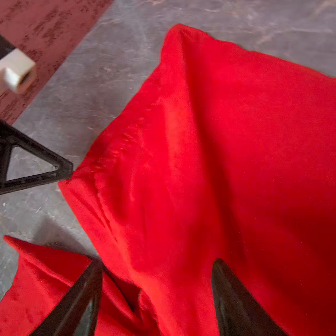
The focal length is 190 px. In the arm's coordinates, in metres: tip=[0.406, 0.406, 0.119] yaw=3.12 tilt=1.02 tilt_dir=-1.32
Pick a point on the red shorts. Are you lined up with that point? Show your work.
Red shorts: at (266, 145)
Where the gripper would land if lowered straight down: (183, 271)
Error right in the image ≈ 0.084 m
Error up in the image ≈ 0.100 m
Image right, in the arm's axes = (cos(yaw), sin(yaw)) = (cos(3.12), sin(3.12)) = (-1.000, 0.022)
Image up, in the arm's axes = (-sin(yaw), cos(yaw)) = (-0.022, -1.000)
Move = error right × image right + error up × image up = 0.084 × (-1.000, 0.022) + 0.100 × (-0.022, -1.000) = (-0.086, -0.098) m
Target = tip + move = (0.406, 0.406) + (-0.086, -0.098) = (0.320, 0.308) m
Distance to move = √((-0.086)² + (-0.098)²) = 0.130 m
Lined up (within 0.02 m)? 0.130 ≥ 0.02, so no
